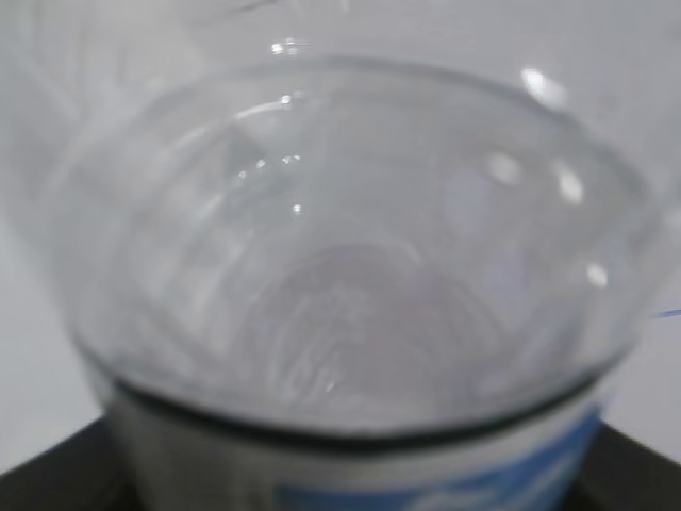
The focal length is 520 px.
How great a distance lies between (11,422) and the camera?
384 mm

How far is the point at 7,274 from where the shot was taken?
413 millimetres

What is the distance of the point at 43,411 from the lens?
414 mm

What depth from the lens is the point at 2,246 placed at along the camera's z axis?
16.17 inches

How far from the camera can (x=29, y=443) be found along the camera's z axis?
0.392 m
